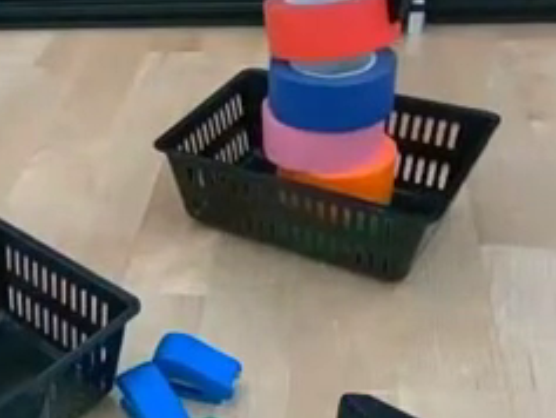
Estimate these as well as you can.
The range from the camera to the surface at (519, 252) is 44.2 centimeters.
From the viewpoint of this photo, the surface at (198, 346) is 34.1 centimeters away.
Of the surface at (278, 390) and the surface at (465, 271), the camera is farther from the surface at (465, 271).
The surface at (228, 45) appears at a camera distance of 67.7 centimeters.
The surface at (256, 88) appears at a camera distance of 49.2 centimeters.
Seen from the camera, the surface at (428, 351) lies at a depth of 37.6 centimeters.
